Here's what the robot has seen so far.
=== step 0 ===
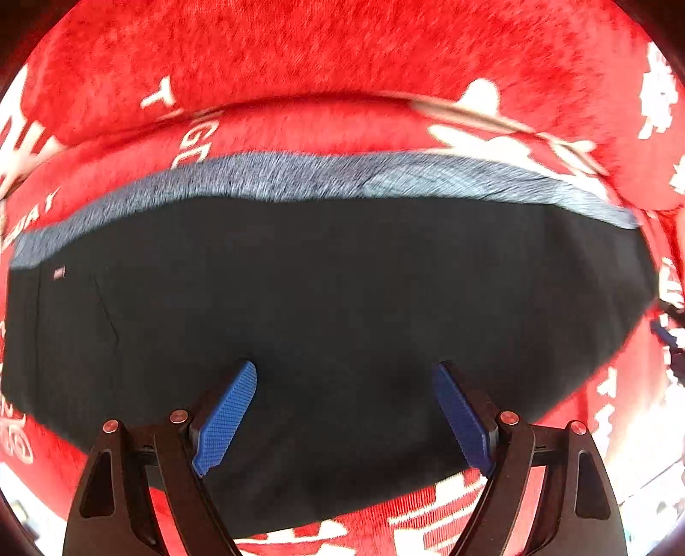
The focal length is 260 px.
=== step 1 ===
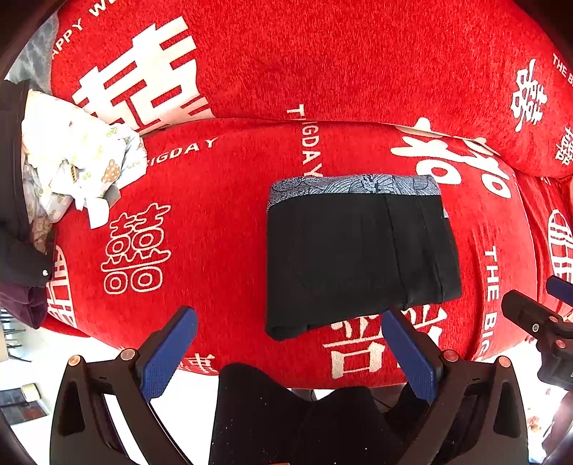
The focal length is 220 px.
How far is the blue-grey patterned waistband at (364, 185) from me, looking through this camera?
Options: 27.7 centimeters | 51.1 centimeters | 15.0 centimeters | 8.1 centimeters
27.7 centimeters
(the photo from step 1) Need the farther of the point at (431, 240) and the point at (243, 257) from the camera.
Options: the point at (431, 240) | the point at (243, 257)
the point at (243, 257)
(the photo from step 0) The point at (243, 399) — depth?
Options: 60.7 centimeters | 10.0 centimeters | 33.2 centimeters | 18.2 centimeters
10.0 centimeters
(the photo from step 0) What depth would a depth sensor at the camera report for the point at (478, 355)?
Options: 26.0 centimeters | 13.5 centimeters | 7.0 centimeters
13.5 centimeters
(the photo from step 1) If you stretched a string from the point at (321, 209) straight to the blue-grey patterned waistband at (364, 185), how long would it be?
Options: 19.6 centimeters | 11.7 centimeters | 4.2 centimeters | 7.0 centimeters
7.0 centimeters
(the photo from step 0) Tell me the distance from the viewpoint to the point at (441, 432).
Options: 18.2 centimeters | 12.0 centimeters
12.0 centimeters
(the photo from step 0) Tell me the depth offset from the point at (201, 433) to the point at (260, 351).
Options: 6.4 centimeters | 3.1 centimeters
6.4 centimeters
